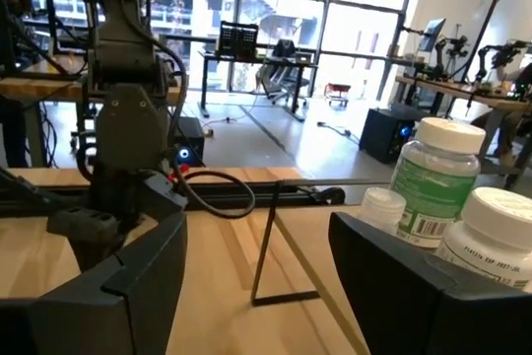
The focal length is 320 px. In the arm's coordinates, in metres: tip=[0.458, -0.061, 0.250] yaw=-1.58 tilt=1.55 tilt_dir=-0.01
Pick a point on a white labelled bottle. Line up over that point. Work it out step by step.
White labelled bottle: pixel (492, 242)
Where the gripper would land: below the picture
Offset right in the picture ≈ 0.151 m
Offset up in the picture ≈ 0.069 m
Picture right, in the arm's axes = (cos(yaw), sin(yaw)) = (cos(-1.58), sin(-1.58)) = (-0.009, -1.000)
Picture up, in the arm's axes = (-sin(yaw), cos(yaw)) = (1.000, -0.009)
Move = offset right × picture right + offset up × picture up = 0.151 × (-0.009, -1.000) + 0.069 × (1.000, -0.009) = (0.068, -0.152) m
New position = tip + move = (0.458, -0.061) + (0.068, -0.152) = (0.526, -0.213) m
Length of the move = √(0.068² + (-0.152)²) = 0.167 m
Lined up already (within 0.02 m)? 0.167 ≥ 0.02, so no
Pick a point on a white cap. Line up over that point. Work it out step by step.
White cap: pixel (509, 217)
Where the gripper would land: below the picture
Offset right in the picture ≈ 0.150 m
Offset up in the picture ≈ 0.065 m
Picture right, in the arm's axes = (cos(yaw), sin(yaw)) = (cos(-1.58), sin(-1.58)) = (-0.009, -1.000)
Picture up, in the arm's axes = (-sin(yaw), cos(yaw)) = (1.000, -0.009)
Move = offset right × picture right + offset up × picture up = 0.150 × (-0.009, -1.000) + 0.065 × (1.000, -0.009) = (0.064, -0.151) m
New position = tip + move = (0.458, -0.061) + (0.064, -0.151) = (0.522, -0.212) m
Length of the move = √(0.064² + (-0.151)²) = 0.164 m
Lined up already (within 0.02 m)? 0.164 ≥ 0.02, so no
